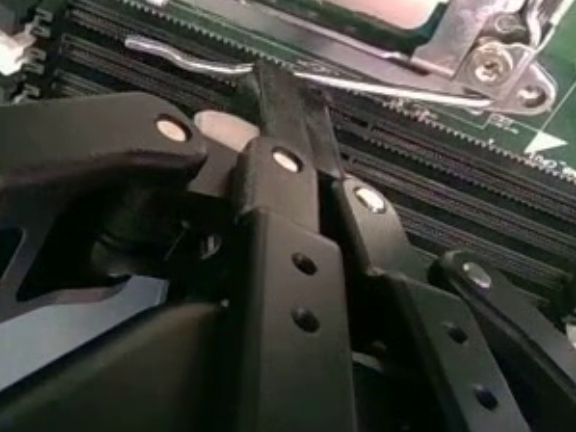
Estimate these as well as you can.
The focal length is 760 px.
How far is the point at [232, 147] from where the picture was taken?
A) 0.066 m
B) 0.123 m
B)
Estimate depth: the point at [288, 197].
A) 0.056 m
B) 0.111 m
B)
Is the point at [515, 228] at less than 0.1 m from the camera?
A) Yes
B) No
B)
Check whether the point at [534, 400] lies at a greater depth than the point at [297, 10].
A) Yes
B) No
B)
